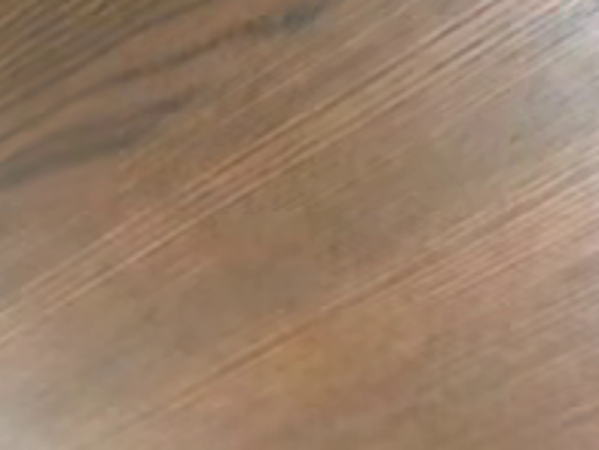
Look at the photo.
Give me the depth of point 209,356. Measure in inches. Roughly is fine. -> Roughly 11 inches from the viewpoint.
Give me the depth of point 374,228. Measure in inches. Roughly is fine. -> Roughly 10 inches from the viewpoint.
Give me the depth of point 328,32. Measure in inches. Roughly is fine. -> Roughly 9 inches from the viewpoint.
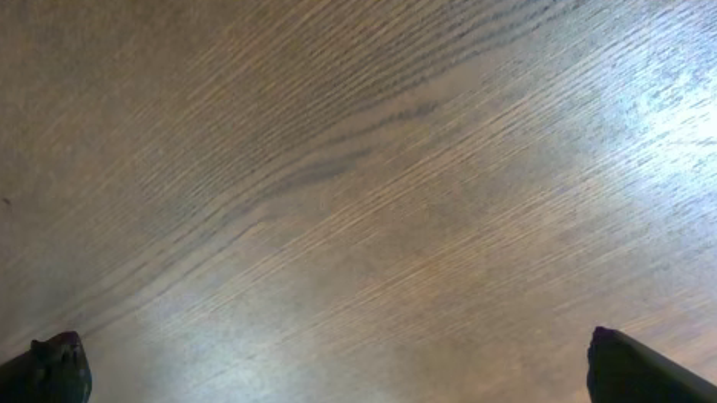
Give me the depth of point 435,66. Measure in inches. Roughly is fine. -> Roughly 8 inches from the viewpoint.
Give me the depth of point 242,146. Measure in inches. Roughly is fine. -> Roughly 9 inches from the viewpoint.
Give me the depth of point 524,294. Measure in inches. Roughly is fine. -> Roughly 11 inches from the viewpoint.
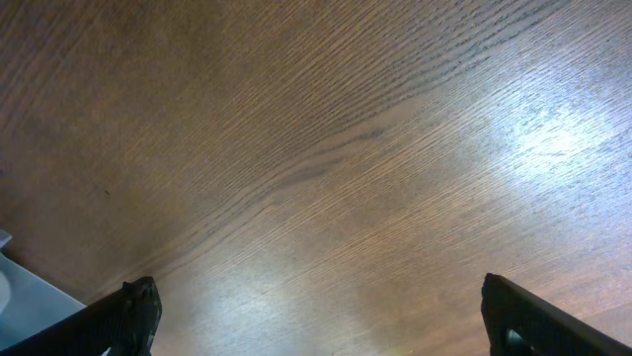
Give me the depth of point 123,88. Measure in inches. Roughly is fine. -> Roughly 9 inches from the viewpoint.
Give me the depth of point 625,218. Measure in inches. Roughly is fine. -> Roughly 10 inches from the viewpoint.
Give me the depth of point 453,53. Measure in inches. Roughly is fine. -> Roughly 8 inches from the viewpoint.
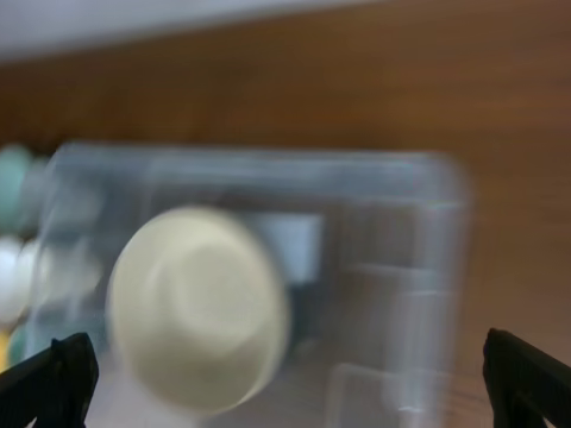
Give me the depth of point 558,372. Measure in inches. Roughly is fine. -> Roughly 3 inches from the viewpoint.
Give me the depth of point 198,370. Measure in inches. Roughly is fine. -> Roughly 17 inches from the viewpoint.
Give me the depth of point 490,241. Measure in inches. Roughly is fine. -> Roughly 14 inches from the viewpoint.
